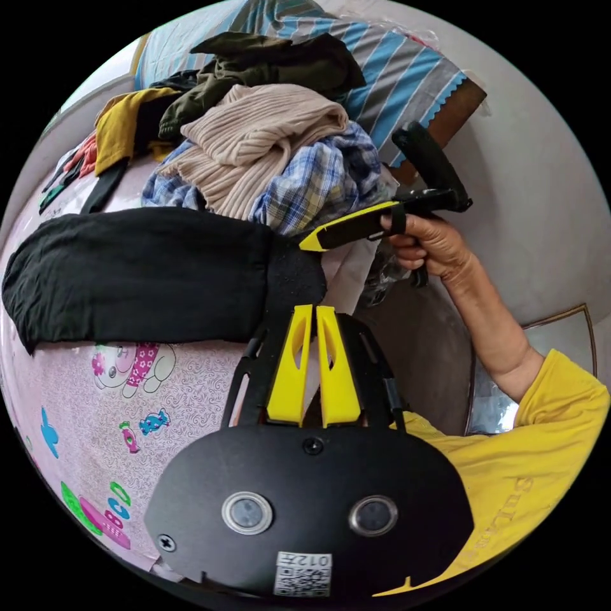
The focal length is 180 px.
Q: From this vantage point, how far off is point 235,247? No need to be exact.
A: 0.17 m.
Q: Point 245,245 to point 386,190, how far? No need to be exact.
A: 0.48 m.
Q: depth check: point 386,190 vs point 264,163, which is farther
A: Point 386,190.
